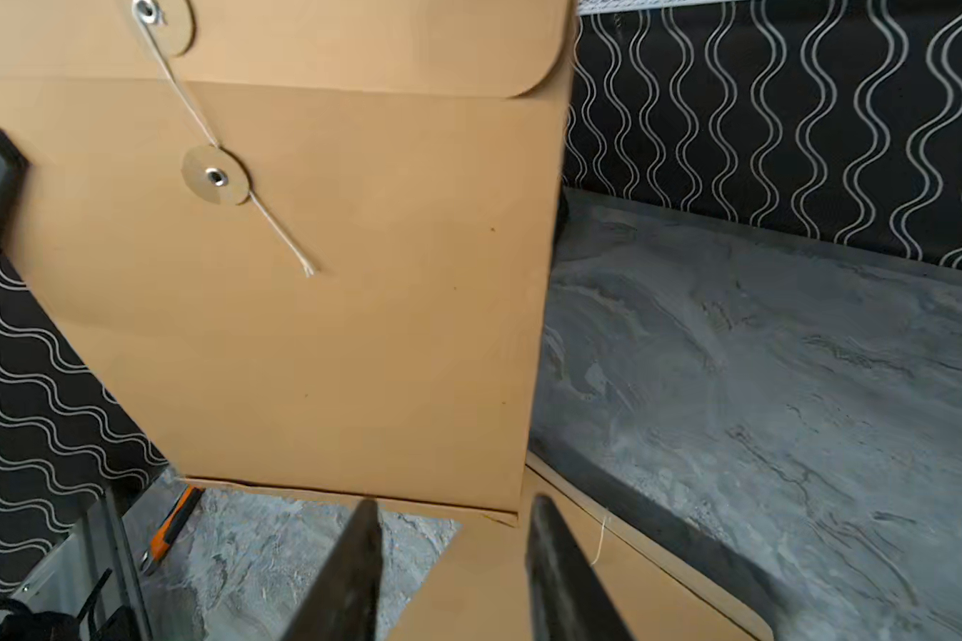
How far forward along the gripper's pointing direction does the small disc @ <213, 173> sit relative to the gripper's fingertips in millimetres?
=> 96 millimeters.
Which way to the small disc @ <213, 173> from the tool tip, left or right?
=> Left.
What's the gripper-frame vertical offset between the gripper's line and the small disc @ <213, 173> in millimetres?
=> Up by 37 millimeters.
